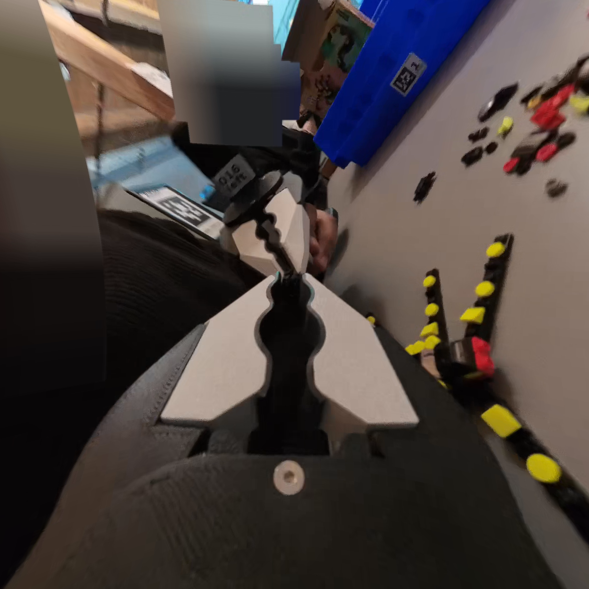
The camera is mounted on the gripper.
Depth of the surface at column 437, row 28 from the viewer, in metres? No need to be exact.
0.33 m.
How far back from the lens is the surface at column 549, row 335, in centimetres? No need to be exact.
I'd say 11 cm.
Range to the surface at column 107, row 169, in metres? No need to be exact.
3.79 m, roughly.
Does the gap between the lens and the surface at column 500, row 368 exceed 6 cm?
yes
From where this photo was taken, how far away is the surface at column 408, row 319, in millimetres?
Roughly 190 mm from the viewpoint.
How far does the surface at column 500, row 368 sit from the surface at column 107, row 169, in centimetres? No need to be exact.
Around 500 cm, point to point.
